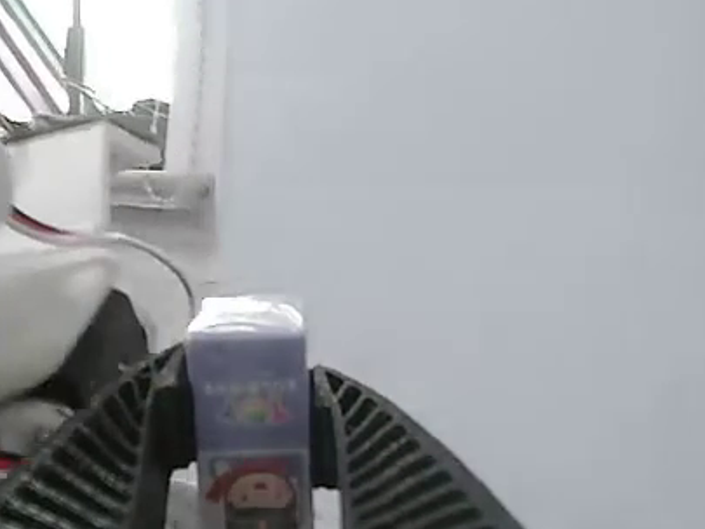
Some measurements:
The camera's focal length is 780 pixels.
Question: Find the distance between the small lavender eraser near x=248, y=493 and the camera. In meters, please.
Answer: 0.127 meters

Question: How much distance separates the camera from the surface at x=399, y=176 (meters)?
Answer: 0.515 meters

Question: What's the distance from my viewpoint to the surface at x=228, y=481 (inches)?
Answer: 5.0 inches

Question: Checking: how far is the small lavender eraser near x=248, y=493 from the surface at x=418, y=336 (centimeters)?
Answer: 38.6 centimeters

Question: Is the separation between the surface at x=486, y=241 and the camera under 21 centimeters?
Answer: no

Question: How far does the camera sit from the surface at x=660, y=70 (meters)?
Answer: 0.410 meters

